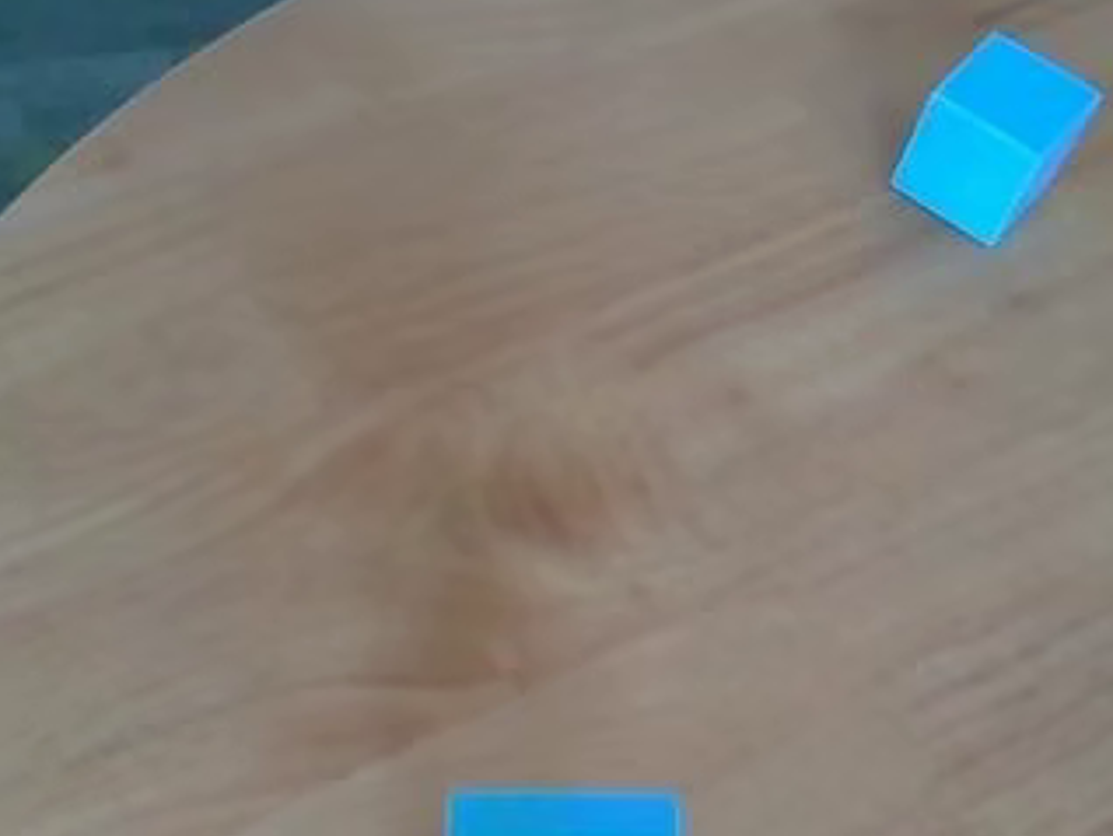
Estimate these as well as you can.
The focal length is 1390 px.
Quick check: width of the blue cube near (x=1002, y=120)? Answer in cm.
About 3.3 centimeters, judging by the image.
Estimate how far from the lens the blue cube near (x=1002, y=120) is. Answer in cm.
It's about 31.6 centimeters away.
